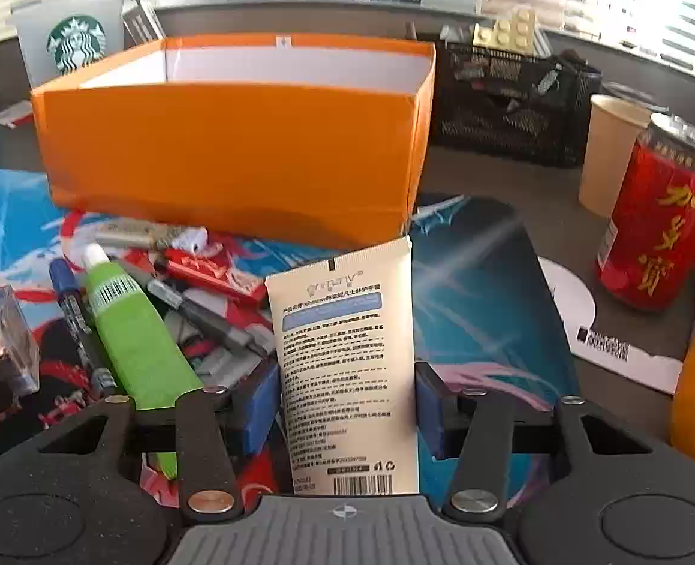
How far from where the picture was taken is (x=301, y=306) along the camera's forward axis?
0.500ft

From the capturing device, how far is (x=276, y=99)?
0.225 m

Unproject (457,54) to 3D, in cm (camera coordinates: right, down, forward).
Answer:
(10.9, -22.4, 39.2)

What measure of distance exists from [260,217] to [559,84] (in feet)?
1.036

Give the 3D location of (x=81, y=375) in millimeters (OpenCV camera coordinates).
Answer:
(-133, 48, 194)

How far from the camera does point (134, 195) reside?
0.286 m

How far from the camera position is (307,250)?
281 millimetres

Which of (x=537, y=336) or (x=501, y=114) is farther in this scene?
(x=501, y=114)

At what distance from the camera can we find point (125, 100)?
24.1 cm

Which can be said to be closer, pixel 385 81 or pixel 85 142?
pixel 85 142

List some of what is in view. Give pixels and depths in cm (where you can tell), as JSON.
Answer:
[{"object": "open orange box", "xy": [238, 155], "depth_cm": 25.0}, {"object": "paper cup", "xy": [610, 155], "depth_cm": 31.1}, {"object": "cream tube", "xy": [343, 322], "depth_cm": 14.2}, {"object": "black mesh organiser", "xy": [508, 107]}, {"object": "red drink can", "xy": [658, 227], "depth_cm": 21.0}]

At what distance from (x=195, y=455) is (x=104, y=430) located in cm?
2.1

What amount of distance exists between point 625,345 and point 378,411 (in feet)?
0.586

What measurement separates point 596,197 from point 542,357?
0.662 feet

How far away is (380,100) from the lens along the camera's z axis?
0.709ft

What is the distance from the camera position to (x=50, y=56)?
0.363 m

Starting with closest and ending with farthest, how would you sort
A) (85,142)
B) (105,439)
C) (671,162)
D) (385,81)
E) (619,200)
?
1. (105,439)
2. (671,162)
3. (619,200)
4. (85,142)
5. (385,81)

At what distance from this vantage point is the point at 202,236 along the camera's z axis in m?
0.278
